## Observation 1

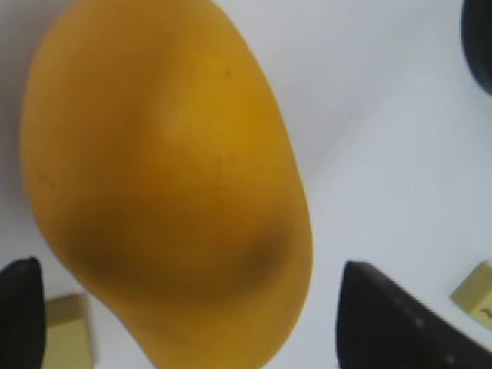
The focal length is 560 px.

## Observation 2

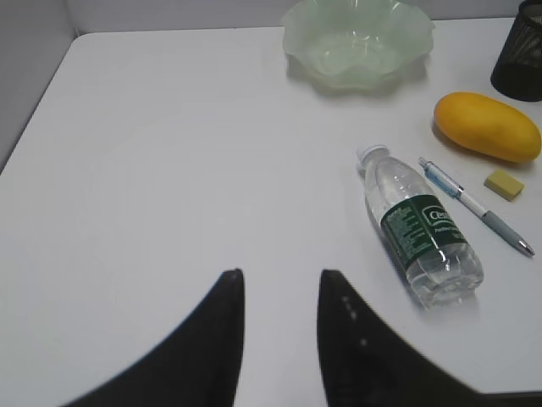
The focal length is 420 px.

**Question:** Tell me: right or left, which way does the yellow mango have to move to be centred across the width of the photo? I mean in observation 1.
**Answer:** Right.

